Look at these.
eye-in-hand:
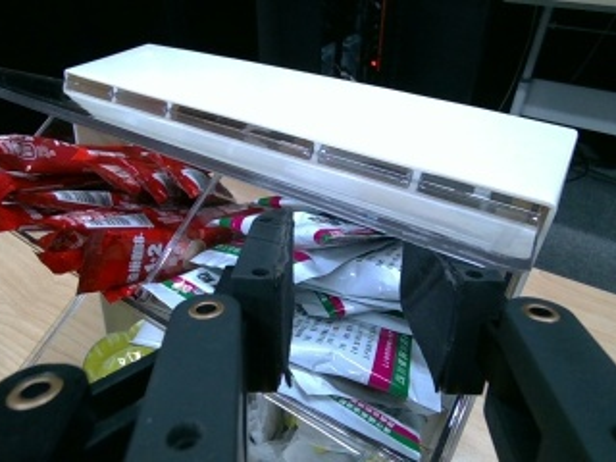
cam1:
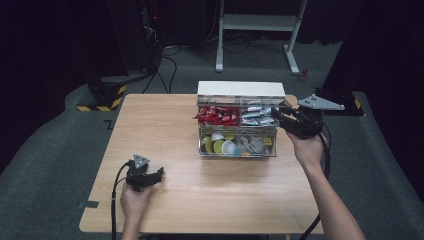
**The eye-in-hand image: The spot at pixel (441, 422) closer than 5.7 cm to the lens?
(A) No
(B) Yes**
A

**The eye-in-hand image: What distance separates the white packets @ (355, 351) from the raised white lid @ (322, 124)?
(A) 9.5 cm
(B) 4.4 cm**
A

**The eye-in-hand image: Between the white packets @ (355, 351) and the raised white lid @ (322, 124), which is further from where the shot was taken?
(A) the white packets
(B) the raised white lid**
B

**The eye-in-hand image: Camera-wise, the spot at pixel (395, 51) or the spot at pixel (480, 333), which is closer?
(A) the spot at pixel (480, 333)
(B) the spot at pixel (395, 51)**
A

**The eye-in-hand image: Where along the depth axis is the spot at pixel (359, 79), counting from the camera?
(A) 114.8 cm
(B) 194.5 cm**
B

